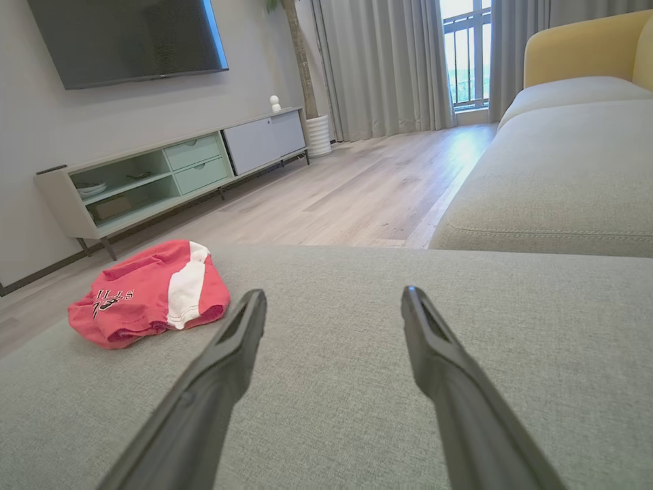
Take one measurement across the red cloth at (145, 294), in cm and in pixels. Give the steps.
Real size ≈ 16.9 cm
Opposite edges: (69, 316), (218, 273)
Size in pixels = √((218 - 69)² + (316 - 273)²) = 155 px
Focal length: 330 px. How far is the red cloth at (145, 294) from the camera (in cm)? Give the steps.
Depth = focal length · real size / size in pixels = 330 · 16.9 / 155 = 36.0 cm
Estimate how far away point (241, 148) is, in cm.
242.0
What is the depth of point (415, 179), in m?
2.007
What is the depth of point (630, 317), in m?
0.232
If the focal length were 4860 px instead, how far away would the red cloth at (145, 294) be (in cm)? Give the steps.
Depth = focal length · real size / size in pixels = 4860 · 16.9 / 155 = 529.9 cm
